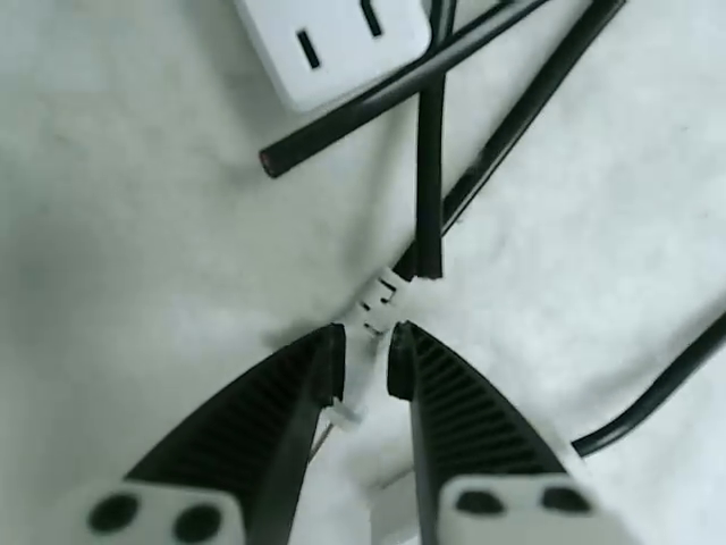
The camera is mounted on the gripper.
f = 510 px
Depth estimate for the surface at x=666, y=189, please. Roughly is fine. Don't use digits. eleven centimetres
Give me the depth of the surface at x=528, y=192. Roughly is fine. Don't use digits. eleven centimetres
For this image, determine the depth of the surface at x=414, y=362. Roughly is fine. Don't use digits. eleven centimetres
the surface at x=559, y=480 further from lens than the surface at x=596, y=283 no
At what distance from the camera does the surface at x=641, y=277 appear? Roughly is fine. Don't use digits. twelve centimetres
